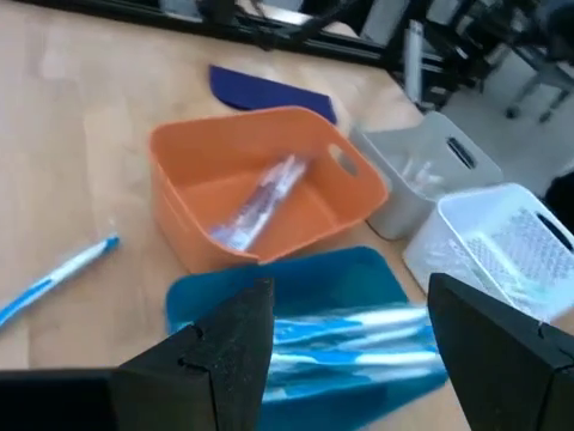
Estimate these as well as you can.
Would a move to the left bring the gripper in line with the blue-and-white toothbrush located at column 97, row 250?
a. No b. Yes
b

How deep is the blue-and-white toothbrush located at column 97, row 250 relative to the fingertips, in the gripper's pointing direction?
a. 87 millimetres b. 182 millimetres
b

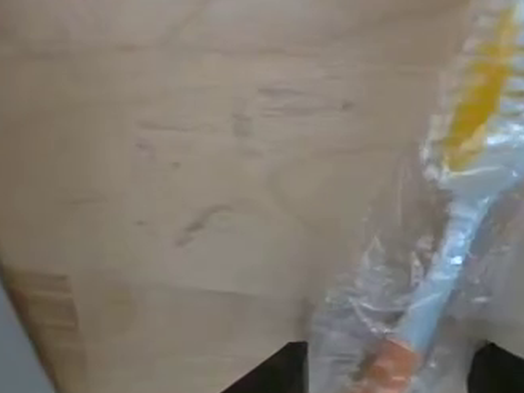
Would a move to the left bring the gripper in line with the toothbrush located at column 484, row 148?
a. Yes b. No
b

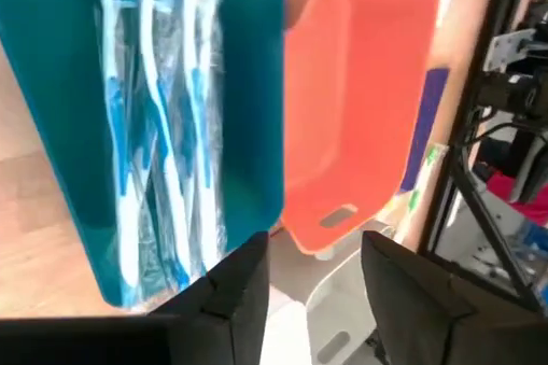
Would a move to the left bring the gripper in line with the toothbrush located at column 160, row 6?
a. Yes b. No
a

